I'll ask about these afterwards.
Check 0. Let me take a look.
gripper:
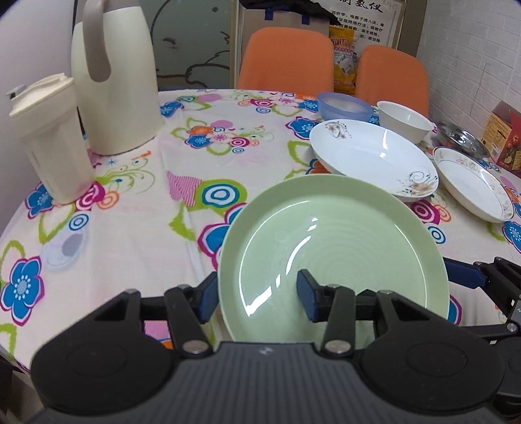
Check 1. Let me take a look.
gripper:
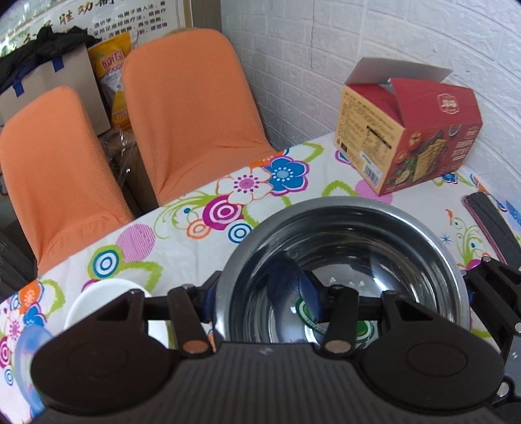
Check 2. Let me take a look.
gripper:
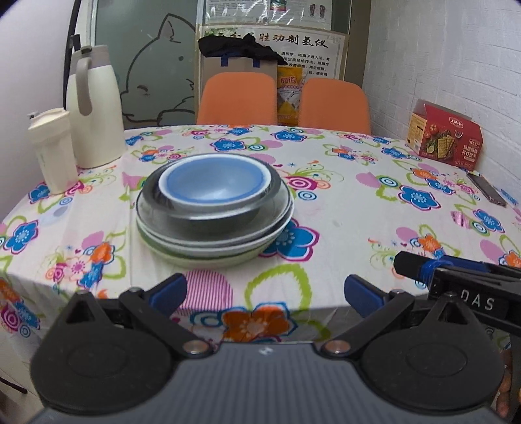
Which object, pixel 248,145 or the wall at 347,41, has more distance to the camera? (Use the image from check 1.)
pixel 248,145
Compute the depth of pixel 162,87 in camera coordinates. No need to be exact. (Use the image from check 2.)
approx. 1.35 meters
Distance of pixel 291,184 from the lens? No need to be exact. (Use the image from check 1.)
approx. 0.31 meters
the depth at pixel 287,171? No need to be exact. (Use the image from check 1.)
approx. 0.33 meters
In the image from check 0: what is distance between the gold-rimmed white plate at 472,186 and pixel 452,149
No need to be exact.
approx. 0.07 meters
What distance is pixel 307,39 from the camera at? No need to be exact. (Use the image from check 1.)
approx. 0.53 meters
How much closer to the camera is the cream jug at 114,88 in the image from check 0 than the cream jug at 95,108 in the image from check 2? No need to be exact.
0.11 meters
